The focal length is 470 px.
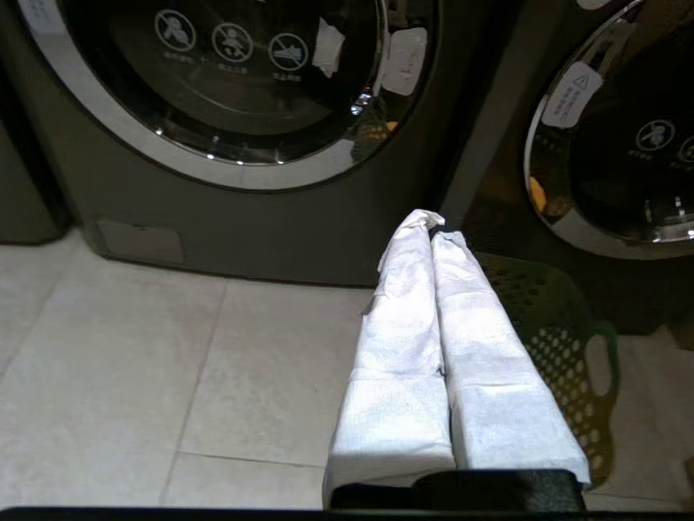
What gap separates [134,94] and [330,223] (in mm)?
413

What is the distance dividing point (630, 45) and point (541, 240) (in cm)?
40.7

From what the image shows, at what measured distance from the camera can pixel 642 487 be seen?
0.955 m

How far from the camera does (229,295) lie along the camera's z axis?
1.131 m

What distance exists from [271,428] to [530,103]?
0.763 meters

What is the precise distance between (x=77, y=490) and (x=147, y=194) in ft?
1.784

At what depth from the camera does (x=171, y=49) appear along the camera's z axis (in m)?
0.733

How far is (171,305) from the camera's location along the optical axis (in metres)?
1.096

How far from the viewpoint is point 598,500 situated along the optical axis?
0.917 meters

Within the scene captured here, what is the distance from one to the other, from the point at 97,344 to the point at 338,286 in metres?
0.534

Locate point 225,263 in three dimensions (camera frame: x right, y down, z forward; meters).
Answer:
(-0.278, 0.007, 1.100)

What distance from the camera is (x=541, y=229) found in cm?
92.3

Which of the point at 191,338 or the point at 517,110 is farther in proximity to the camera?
the point at 191,338

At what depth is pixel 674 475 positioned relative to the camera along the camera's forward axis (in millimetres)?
980

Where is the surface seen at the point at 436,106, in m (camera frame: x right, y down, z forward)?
(0.149, -0.259, 0.785)

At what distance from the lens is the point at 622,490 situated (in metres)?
0.945

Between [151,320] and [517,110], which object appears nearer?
[517,110]

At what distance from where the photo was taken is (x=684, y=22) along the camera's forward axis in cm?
60.1

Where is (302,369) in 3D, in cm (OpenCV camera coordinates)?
(-9.7, 23.6, 103.4)

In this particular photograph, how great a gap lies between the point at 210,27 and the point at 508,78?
45.1 centimetres

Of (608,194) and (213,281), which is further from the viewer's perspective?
(213,281)
